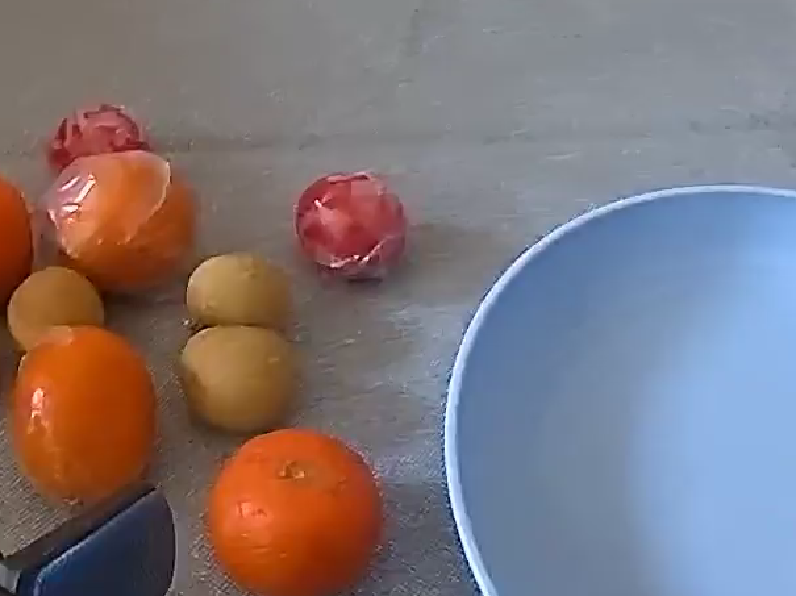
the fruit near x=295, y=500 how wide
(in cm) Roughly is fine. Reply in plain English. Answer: Around 4 cm, I'd say.
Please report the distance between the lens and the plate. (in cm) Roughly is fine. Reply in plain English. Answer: About 27 cm.
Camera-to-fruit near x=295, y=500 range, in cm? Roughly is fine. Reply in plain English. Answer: Close to 19 cm.
